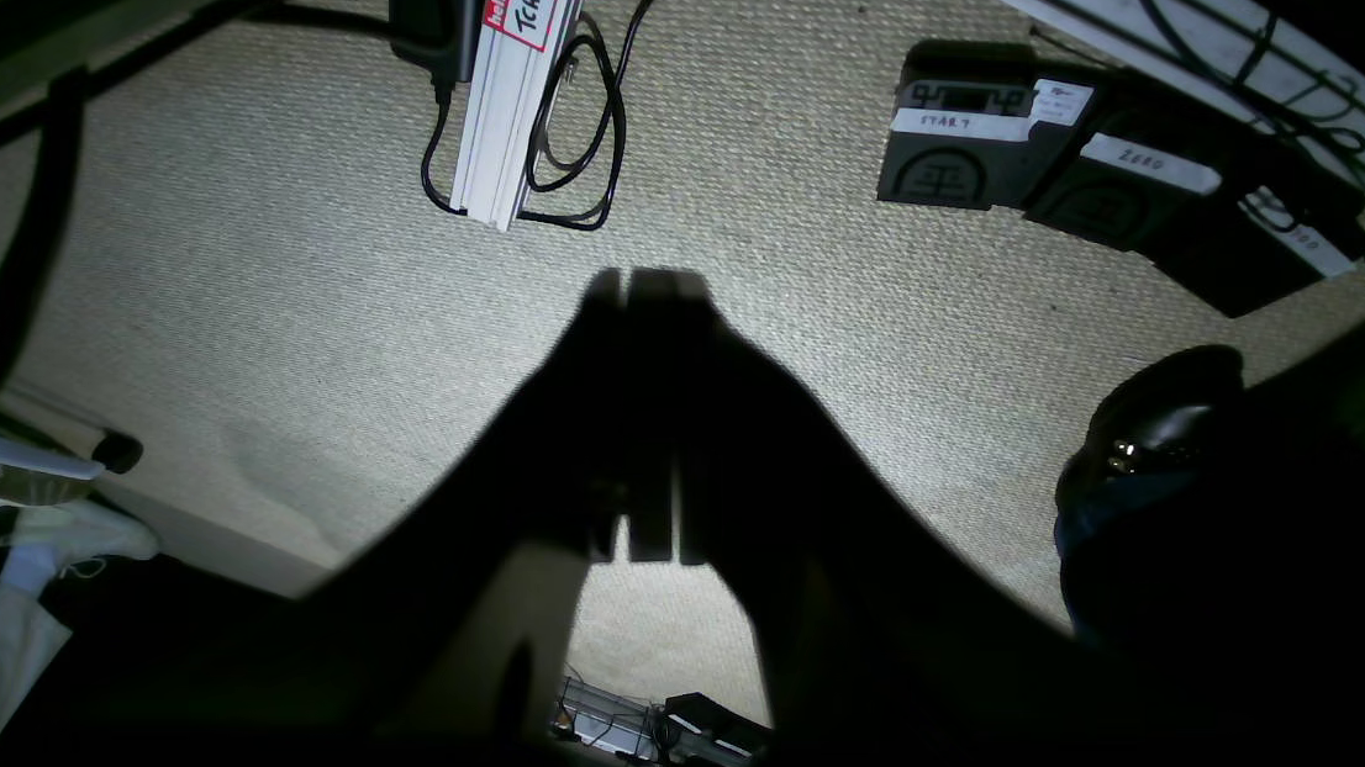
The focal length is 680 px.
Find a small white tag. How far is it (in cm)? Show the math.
Position in the image: (1115, 151)
Edges: (1088, 143), (1219, 185)
Size in pixels = √((1219 − 1088)² + (185 − 143)²) = 138 px
True size ≈ 9.9 cm
Depth = focal length × true size / size in pixels = 680 × 9.9 / 138 = 48.8 cm
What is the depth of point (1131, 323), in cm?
63.6
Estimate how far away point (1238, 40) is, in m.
0.415
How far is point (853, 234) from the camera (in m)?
0.633
